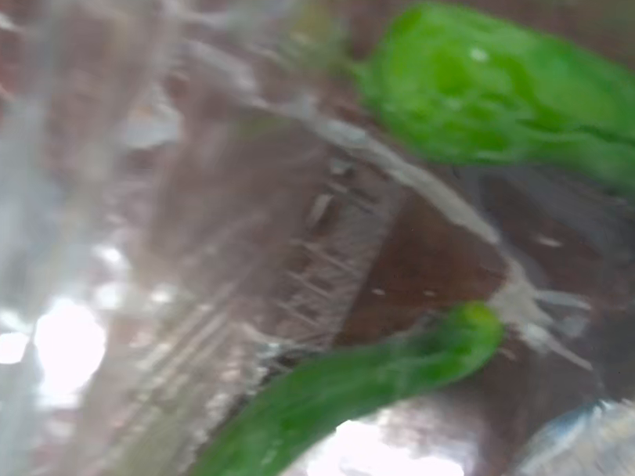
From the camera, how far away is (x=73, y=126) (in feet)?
0.312

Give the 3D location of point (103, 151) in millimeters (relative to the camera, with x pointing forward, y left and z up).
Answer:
(96, 37, 14)

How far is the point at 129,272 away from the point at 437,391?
63mm

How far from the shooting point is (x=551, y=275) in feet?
0.302

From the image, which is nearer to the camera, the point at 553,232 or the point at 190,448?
the point at 553,232

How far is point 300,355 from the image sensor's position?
0.102 metres

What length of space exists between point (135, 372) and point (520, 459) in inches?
3.14

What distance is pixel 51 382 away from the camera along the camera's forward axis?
109 millimetres

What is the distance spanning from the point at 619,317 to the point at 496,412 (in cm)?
2.8

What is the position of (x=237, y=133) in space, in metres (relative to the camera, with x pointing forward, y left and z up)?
(0.092, 0.013, 0.016)

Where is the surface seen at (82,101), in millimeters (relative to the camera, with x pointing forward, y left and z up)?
(94, 40, 21)

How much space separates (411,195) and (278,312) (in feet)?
0.106

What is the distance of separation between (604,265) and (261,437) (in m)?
0.071

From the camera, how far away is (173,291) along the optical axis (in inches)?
3.99

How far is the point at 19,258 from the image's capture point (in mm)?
103

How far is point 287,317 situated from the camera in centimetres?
10.0

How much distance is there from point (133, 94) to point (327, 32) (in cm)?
3.4

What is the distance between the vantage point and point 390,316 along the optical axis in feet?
0.320

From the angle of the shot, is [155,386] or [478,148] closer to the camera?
[478,148]

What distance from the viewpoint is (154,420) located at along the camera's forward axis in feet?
0.359
